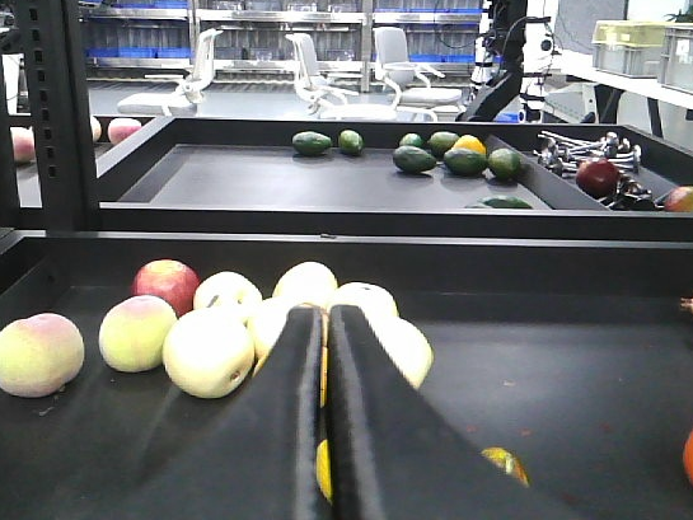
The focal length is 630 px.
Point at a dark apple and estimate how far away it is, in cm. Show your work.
Position in the image: (596, 176)
Edge pixels: (583, 162), (612, 191)
Span in pixels = √((612 − 583)² + (191 − 162)²) = 41 px
True span ≈ 7.7 cm
Depth = focal length × true span ÷ span in pixels = 630 × 7.7 ÷ 41 = 118.3 cm
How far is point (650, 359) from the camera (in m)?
0.68
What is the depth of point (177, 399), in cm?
59.9
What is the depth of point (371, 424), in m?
0.08
